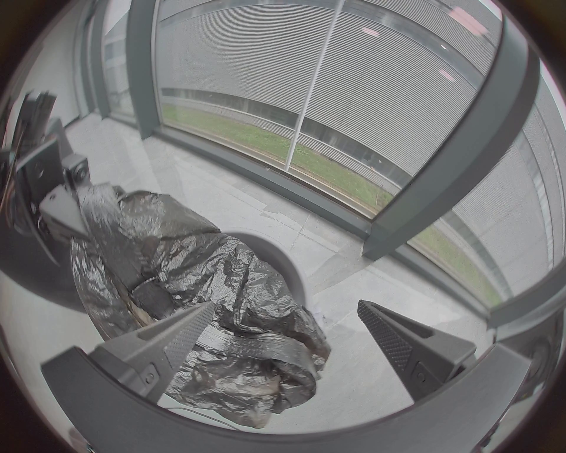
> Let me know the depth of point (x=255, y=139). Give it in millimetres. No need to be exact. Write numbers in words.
Five hundred ninety-seven millimetres
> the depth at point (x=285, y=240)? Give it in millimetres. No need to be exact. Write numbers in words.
Five hundred twenty-two millimetres
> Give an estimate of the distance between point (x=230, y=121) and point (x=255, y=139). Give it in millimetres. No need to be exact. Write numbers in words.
One hundred fifty-five millimetres
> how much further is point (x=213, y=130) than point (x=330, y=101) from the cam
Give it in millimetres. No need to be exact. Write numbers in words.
Two hundred sixty-five millimetres
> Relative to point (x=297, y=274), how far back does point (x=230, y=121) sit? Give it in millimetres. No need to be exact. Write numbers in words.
Three hundred forty-five millimetres
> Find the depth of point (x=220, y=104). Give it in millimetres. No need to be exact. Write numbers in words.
Five hundred twenty-nine millimetres
